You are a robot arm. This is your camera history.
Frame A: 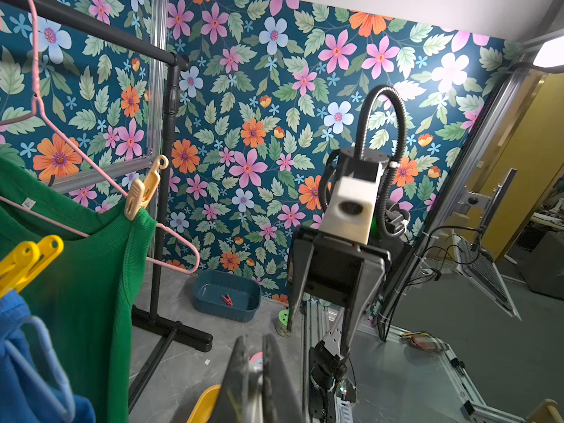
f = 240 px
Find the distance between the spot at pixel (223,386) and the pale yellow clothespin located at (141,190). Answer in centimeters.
About 21.1cm apart.
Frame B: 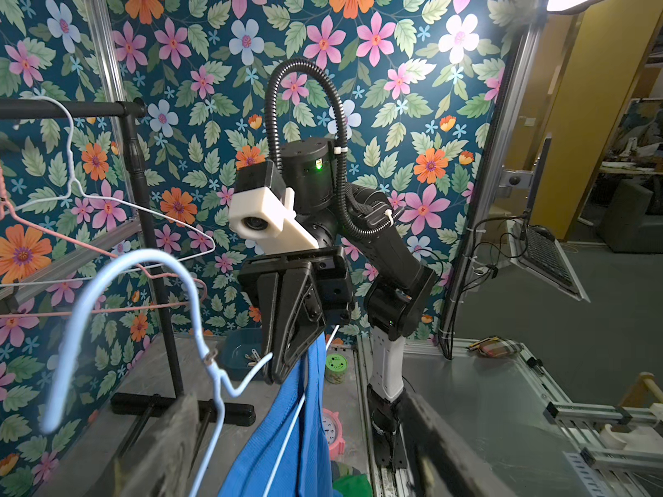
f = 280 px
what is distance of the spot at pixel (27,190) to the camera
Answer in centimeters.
Depth: 51.5cm.
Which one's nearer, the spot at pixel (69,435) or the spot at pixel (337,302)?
The nearer one is the spot at pixel (337,302).
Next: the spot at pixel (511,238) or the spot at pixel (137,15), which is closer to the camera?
That's the spot at pixel (137,15).
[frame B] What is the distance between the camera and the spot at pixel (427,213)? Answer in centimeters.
88.5cm from the camera.
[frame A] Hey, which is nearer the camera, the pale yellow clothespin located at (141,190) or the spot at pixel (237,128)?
It looks like the pale yellow clothespin located at (141,190) is nearer.
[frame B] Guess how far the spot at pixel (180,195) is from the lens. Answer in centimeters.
I'd estimate 85.9cm.
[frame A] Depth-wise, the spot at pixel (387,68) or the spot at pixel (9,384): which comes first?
The spot at pixel (9,384) is closer.
